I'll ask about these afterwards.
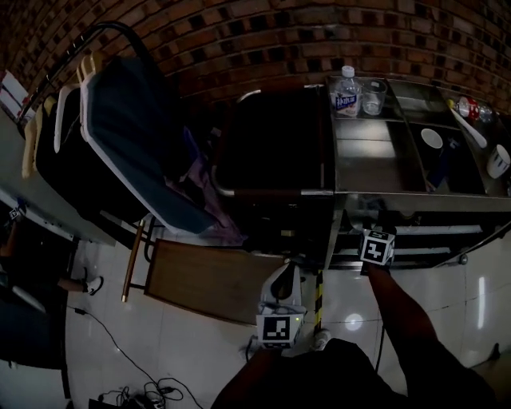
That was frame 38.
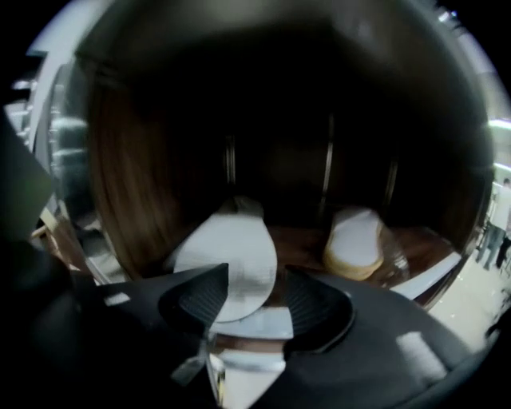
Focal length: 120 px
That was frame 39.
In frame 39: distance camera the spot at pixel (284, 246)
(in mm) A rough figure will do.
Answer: 207 mm, roughly.
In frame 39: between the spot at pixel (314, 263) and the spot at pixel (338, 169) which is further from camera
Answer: The spot at pixel (338, 169) lies farther out.
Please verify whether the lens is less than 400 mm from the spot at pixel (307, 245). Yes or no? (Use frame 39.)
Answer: Yes
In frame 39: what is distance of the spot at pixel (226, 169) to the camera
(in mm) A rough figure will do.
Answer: 433 mm.
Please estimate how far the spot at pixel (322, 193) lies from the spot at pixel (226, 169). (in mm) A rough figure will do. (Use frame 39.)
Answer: I'd say 367 mm.
